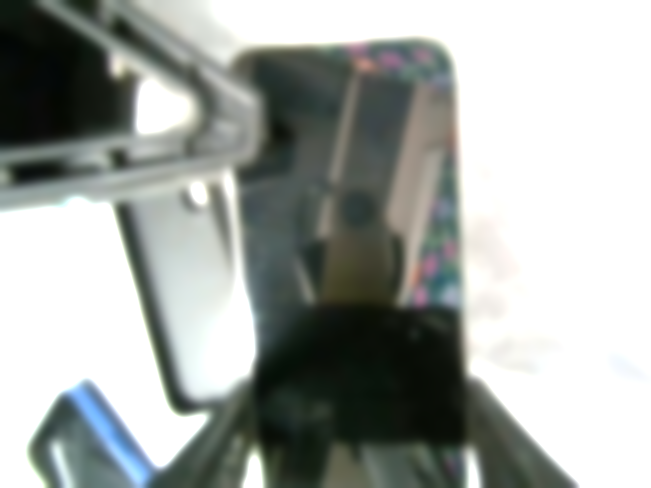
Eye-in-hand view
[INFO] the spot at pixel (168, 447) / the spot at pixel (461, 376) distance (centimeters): 19.9
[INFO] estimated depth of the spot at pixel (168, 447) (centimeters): 19.3
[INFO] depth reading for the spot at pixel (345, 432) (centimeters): 8.6
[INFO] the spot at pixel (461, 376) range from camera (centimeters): 8.0
